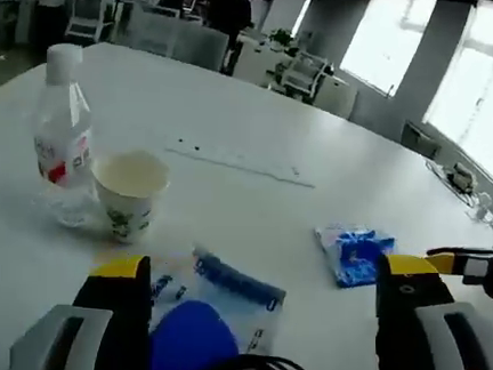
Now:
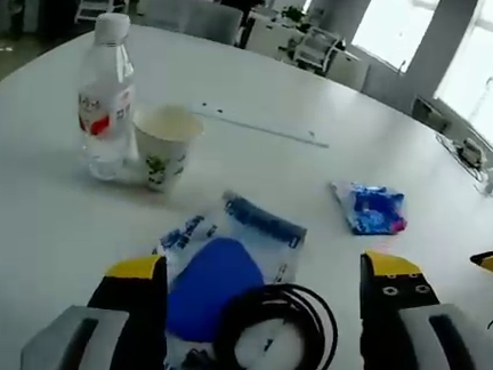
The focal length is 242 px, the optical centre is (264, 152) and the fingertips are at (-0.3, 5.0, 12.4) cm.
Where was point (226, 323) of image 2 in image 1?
out of view
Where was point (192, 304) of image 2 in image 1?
[162, 368]
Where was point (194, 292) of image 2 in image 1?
[164, 357]
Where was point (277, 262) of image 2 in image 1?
[253, 326]
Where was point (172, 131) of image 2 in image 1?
[133, 186]
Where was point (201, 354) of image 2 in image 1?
out of view
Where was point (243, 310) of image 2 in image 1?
out of view
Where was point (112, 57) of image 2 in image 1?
[65, 98]
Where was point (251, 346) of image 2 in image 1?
out of view
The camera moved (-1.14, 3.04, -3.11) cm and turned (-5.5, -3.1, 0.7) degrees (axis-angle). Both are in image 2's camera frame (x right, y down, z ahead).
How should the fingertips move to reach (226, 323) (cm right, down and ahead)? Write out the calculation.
In image 1: out of view, so can't triangulate
Depth ≈ 15.8 cm
Right of the camera ≈ -3.0 cm
Down from the camera ≈ 13.8 cm
From the fingertips = (right, down, depth) - fingertips = (-3.0, 13.8, 15.8) - (-0.3, 5.0, 12.4) = (-2.7, 8.8, 3.4) cm
Would closing now pinch that exact spot? no
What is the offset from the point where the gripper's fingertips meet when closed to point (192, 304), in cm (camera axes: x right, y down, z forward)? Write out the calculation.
In image 1: (162, 368)
Lens distortion: too large to triangulate
Depth ≈ 16.2 cm
Right of the camera ≈ -5.9 cm
Down from the camera ≈ 12.4 cm
From the fingertips = (right, down, depth) - fingertips = (-5.9, 12.4, 16.2) - (-0.3, 5.0, 12.4) = (-5.6, 7.4, 3.8) cm
Would closing now pinch that exact spot? no
